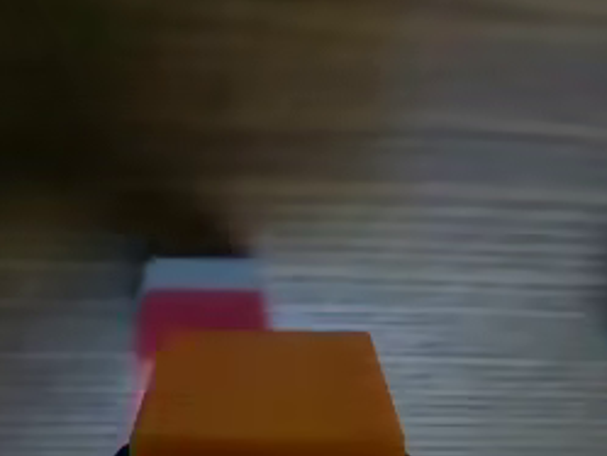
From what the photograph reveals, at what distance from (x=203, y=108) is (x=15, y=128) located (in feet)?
0.144

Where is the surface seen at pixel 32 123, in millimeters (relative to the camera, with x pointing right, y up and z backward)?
(-63, 24, -180)

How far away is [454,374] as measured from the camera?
0.679 ft

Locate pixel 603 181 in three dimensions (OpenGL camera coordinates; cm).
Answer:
(7.5, 1.2, -20.1)

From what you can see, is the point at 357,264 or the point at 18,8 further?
the point at 357,264

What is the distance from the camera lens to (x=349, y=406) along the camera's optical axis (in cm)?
9.2

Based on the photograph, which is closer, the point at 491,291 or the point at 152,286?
the point at 152,286

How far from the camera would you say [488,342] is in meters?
0.206

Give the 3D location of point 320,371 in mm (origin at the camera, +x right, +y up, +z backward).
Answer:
(2, -18, -101)

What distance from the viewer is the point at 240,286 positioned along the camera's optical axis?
171 millimetres

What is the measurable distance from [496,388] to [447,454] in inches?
0.86

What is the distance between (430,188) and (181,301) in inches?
2.74

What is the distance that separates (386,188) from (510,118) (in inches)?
1.37

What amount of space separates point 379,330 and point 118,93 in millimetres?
87

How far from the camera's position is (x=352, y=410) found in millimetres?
90

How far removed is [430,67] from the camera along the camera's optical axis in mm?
189

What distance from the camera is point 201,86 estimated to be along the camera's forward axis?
0.183 meters

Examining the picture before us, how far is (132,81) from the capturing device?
18.1 cm

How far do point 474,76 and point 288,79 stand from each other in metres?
0.045

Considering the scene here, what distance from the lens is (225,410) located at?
0.089 meters

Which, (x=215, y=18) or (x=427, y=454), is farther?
(x=427, y=454)
